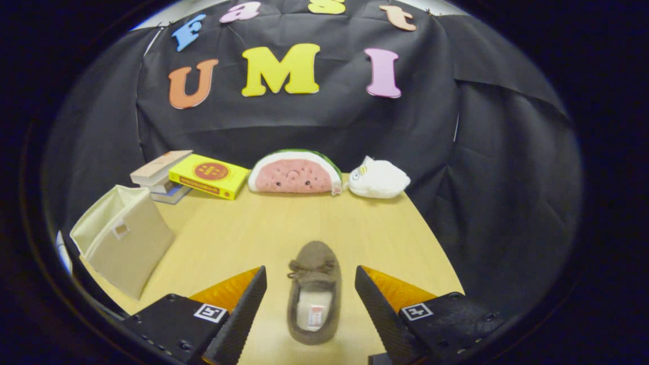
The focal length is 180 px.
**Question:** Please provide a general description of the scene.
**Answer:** A gripper with two black and orange jaws reaches over a light wooden surface on which several everyday objects are arranged. A dark cloth hangs behind the surface, and colourful letters are attached to it. The view is circular and dark at the edges, as is typical of a wide-angle lens.

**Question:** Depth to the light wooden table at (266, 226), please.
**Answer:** The distance between the lens and the light wooden table at (266, 226) is 43.9 cm.

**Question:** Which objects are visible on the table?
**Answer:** A brown shoe, a cream fabric bin, some books, a yellow box-like item with a red design, a watermelon-slice plush and a white plush are visible.

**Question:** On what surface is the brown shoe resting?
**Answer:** On the light wooden table.

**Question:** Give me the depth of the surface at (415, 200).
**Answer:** The camera depth at the surface at (415, 200) is 89.5 cm.

